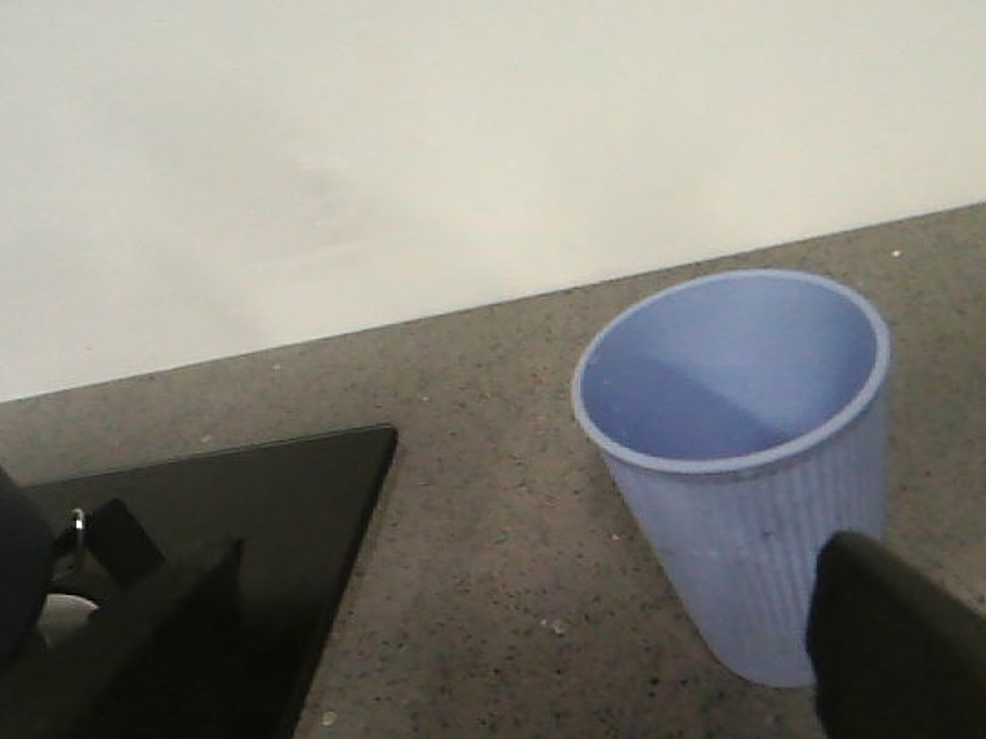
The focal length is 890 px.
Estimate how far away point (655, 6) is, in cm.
41.2
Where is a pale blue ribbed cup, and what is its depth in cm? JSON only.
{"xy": [732, 395], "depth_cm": 28.3}
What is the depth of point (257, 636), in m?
0.355
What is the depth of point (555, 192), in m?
0.475
